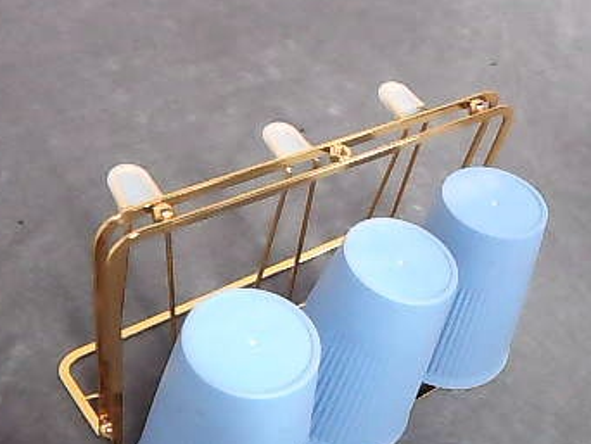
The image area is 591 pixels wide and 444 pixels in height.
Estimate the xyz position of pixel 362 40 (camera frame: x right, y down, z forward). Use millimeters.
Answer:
(62, -166, 737)

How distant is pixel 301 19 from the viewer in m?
0.740

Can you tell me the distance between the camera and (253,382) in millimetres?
299

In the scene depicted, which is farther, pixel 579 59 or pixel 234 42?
pixel 579 59

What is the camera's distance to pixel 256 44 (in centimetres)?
70.3

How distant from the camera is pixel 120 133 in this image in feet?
1.965

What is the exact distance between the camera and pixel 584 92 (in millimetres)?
752

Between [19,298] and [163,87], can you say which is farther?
[163,87]

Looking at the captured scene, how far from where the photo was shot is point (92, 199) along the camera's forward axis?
55.0 centimetres

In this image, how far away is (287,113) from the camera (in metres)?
0.650

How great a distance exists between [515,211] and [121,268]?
199 millimetres

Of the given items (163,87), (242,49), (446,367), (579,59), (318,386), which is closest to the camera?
(318,386)

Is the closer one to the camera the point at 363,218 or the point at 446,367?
the point at 446,367

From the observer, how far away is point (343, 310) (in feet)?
1.166

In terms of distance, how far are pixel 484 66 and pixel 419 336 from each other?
1.496 feet

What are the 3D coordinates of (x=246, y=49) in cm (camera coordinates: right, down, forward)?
(-4.2, -14.8, 69.6)

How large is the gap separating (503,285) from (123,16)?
436 millimetres

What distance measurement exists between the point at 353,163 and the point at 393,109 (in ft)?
0.298

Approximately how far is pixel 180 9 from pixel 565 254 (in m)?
0.391

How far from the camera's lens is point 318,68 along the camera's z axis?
0.697 m

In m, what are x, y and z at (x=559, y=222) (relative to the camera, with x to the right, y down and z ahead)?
(0.212, 0.000, 0.624)

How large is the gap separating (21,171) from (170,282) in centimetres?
20.6

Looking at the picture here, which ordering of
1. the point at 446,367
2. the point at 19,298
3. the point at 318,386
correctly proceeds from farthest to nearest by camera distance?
1. the point at 19,298
2. the point at 446,367
3. the point at 318,386
